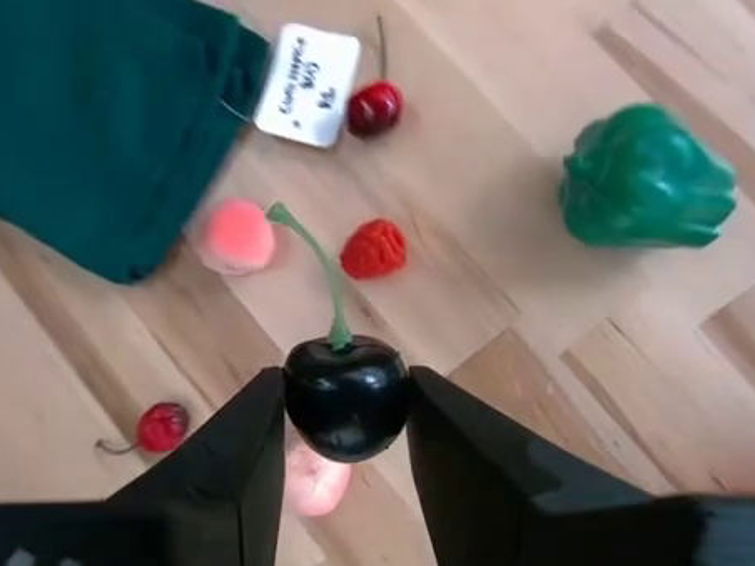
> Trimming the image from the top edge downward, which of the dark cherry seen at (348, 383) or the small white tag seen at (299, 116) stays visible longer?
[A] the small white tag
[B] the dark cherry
B
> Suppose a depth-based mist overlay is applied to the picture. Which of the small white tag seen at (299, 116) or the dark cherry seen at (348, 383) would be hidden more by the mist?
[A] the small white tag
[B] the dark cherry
A
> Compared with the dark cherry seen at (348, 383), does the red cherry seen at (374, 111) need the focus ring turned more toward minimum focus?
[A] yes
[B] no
B
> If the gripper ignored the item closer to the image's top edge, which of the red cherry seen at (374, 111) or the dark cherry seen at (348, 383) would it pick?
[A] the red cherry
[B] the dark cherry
B
